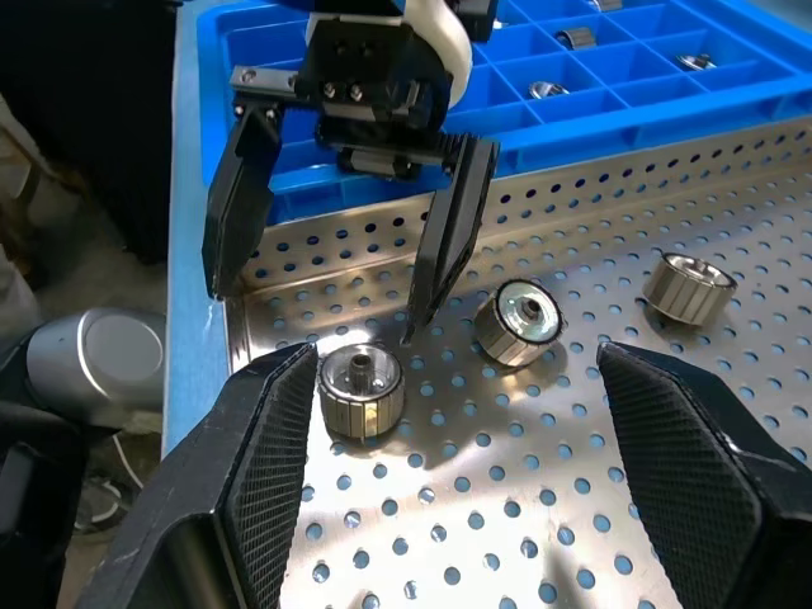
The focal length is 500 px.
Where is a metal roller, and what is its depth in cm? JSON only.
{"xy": [520, 322], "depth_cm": 21.1}
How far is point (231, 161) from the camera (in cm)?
18.2
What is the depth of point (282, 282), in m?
0.260
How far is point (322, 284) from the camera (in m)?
0.261
